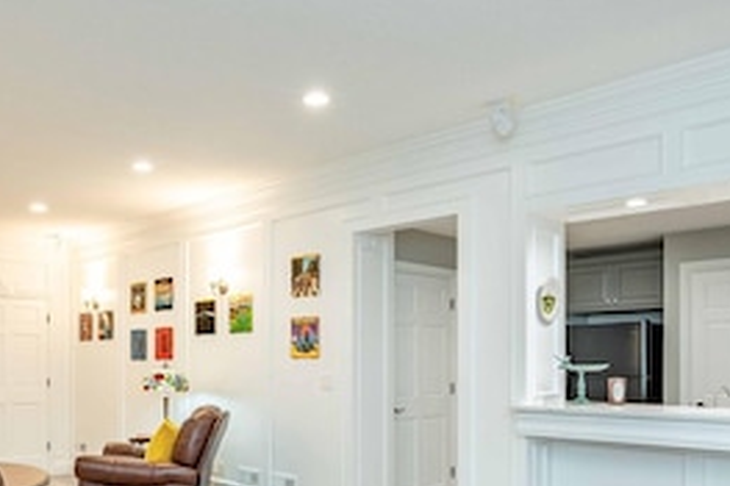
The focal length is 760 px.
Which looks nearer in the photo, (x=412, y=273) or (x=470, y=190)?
(x=470, y=190)

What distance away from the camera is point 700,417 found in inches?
146

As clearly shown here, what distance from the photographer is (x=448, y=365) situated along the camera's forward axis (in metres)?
6.31

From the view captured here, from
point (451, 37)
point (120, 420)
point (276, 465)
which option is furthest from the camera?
point (120, 420)

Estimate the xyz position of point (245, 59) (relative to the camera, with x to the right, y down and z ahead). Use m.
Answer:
(-0.57, -0.83, 3.70)

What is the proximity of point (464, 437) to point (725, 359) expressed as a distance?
2.98 meters

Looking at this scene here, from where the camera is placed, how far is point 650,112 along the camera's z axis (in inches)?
161

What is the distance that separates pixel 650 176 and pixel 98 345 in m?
5.89

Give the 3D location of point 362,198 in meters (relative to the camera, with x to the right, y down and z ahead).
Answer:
(-0.04, -0.27, 5.39)

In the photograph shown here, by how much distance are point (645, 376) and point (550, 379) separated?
2589mm

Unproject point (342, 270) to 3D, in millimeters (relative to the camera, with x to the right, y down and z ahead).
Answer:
(-175, 225, 5449)

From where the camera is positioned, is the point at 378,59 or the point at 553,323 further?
the point at 553,323

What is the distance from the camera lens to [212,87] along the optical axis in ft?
13.2

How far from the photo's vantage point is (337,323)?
544 cm

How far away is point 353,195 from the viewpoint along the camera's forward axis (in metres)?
5.43

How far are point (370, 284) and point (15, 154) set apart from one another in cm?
257

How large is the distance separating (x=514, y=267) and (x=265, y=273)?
2.24 metres

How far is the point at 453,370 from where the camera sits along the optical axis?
20.9ft

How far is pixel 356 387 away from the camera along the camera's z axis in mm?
5266

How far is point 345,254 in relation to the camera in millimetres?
5446

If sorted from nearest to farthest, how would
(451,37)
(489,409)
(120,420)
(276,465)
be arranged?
(451,37)
(489,409)
(276,465)
(120,420)

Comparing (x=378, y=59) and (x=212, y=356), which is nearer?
(x=378, y=59)

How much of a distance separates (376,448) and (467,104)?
2.44 metres
